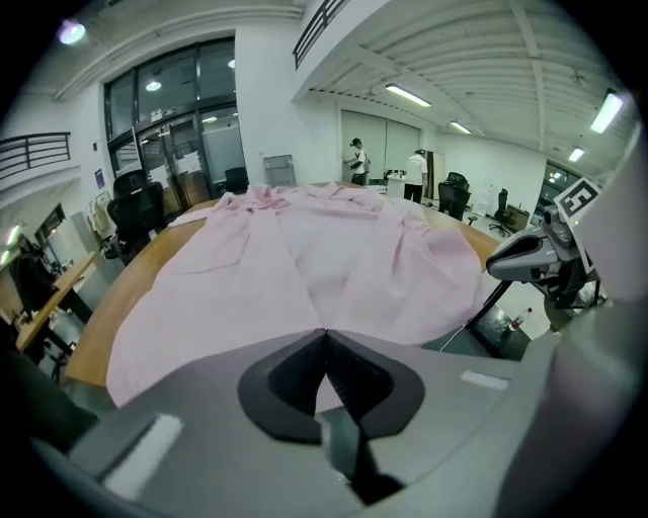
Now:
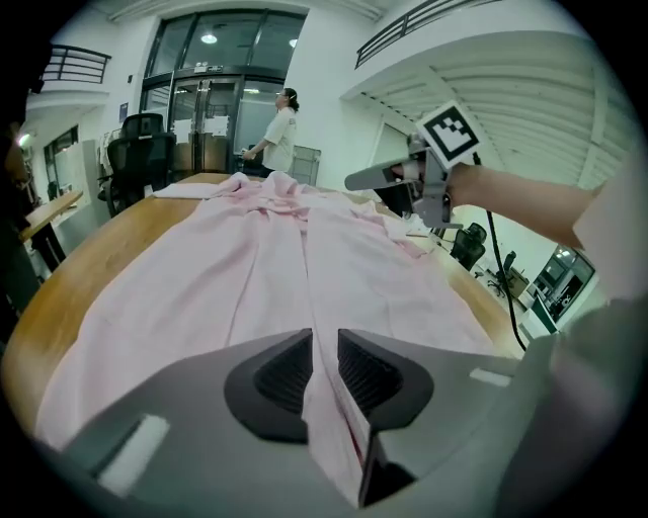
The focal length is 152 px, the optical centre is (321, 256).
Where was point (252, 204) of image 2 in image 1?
[242, 208]
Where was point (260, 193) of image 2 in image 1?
[246, 200]
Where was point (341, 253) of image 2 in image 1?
[302, 215]
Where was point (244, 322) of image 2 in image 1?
[248, 249]
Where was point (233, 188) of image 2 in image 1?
[226, 203]
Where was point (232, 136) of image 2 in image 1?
[206, 167]
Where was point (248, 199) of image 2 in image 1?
[239, 207]
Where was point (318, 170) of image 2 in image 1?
[294, 173]
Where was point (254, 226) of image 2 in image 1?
[246, 217]
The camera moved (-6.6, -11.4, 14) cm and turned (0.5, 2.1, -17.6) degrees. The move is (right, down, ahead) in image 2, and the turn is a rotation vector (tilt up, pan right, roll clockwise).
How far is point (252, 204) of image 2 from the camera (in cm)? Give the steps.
Match in image 1: (242, 208)
Lens distortion: too large to triangulate
Depth ≈ 32.0 cm
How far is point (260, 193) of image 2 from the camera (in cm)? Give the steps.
Match in image 1: (246, 200)
Lens distortion: too large to triangulate
Depth ≈ 37.9 cm
